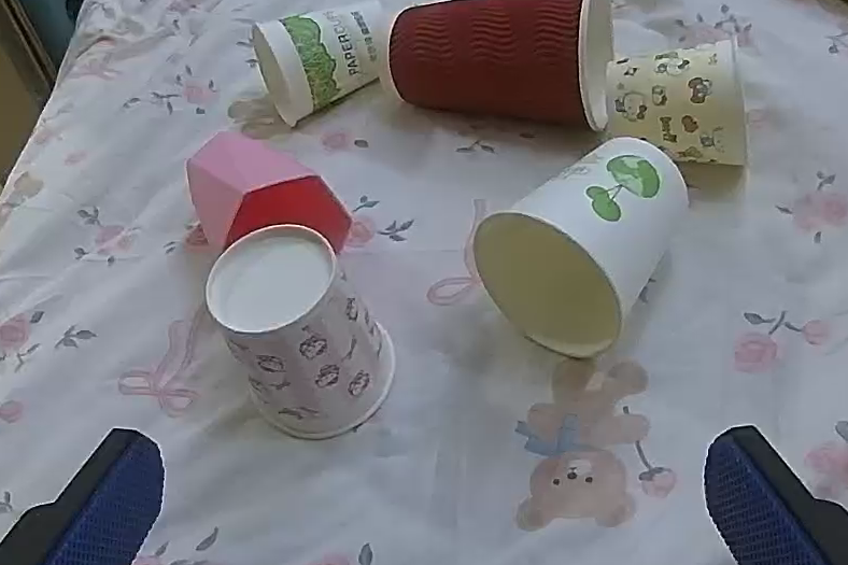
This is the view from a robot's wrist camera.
Reading the picture downward from its upper edge, which comes last, the dark red ribbed cup located at [527, 52] or the small animal-print cup located at [312, 353]?
the small animal-print cup

If things can only be pushed rightward in the camera's view, which of the dark red ribbed cup located at [527, 52] or the patterned paper cup located at [319, 56] should be pushed to widen the gap between them?
the dark red ribbed cup

Suppose the patterned paper cup located at [319, 56] gets carried past the dark red ribbed cup located at [527, 52] to its far side. Would it go right or left across the image?
right

